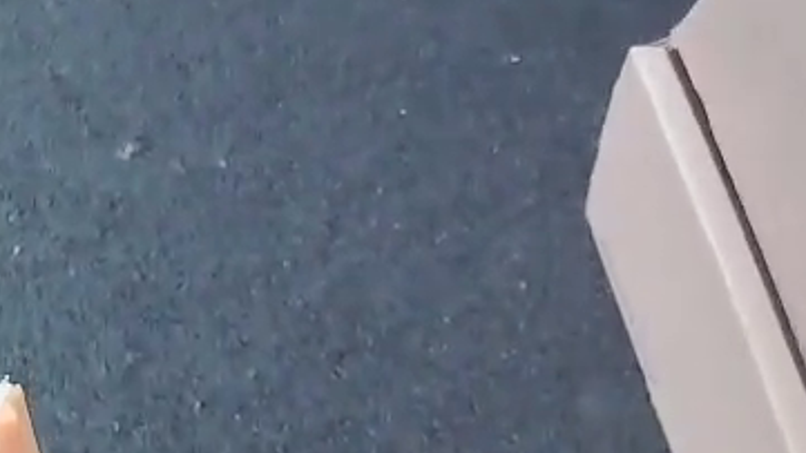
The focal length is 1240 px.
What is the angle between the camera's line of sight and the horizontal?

72°

